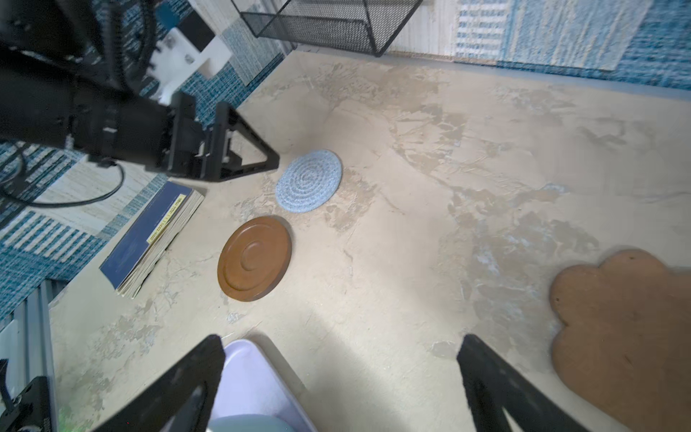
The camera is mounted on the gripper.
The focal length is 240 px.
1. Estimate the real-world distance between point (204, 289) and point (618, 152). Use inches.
20.0 in
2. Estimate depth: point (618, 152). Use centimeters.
24.4 cm
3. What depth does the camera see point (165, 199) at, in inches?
18.0 in
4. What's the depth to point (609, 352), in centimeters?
17.8 cm
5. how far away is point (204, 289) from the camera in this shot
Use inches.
13.5 in
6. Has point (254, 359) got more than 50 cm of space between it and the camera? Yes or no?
no
